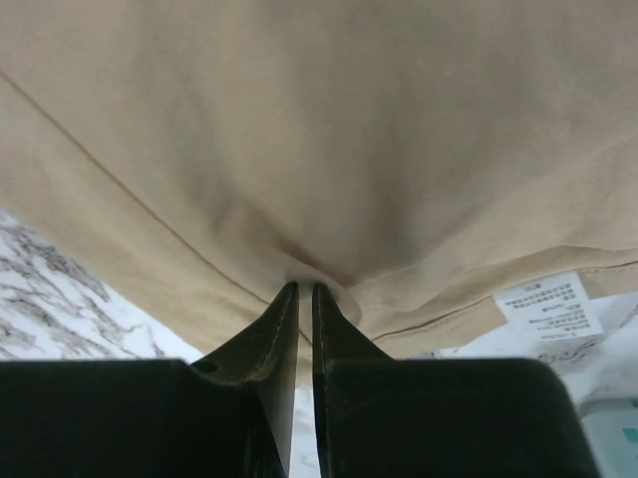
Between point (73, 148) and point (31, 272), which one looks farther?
point (31, 272)

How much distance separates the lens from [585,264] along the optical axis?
0.464 feet

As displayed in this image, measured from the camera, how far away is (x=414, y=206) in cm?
12.9

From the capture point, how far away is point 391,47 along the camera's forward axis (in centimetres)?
9.7

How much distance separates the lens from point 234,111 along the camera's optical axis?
113 mm

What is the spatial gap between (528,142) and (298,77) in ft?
0.22

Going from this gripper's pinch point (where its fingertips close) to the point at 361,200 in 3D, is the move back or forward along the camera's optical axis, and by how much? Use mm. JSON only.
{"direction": "back", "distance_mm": 18}

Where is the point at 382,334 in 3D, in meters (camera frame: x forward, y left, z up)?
(0.187, -0.029, -0.045)

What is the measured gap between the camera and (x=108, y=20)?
0.319 ft

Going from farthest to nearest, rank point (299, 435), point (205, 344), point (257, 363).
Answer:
point (299, 435) > point (205, 344) > point (257, 363)

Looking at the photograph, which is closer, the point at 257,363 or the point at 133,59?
the point at 257,363

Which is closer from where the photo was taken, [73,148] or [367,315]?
[73,148]

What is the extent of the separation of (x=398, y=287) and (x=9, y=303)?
207 millimetres

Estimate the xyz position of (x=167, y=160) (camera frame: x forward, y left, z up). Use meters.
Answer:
(0.127, 0.050, 0.026)

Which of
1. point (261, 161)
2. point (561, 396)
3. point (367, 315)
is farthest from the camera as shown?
point (367, 315)

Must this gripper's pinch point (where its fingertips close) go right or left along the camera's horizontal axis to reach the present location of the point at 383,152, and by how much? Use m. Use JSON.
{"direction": "right", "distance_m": 0.025}

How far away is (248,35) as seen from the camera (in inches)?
3.83

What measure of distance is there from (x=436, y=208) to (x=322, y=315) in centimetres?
5.2

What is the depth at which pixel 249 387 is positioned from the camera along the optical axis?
6.3 cm

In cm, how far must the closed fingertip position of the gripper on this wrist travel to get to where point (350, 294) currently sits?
2.2

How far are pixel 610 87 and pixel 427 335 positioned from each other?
122 mm

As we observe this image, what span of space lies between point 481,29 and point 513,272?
0.09 metres

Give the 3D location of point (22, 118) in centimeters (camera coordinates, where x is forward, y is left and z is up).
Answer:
(11.9, 9.2, 3.8)

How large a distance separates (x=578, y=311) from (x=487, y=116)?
0.10 m

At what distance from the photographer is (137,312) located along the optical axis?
202mm

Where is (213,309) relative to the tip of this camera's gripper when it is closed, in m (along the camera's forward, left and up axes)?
(0.028, 0.043, -0.011)

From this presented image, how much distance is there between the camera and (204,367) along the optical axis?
0.07 meters
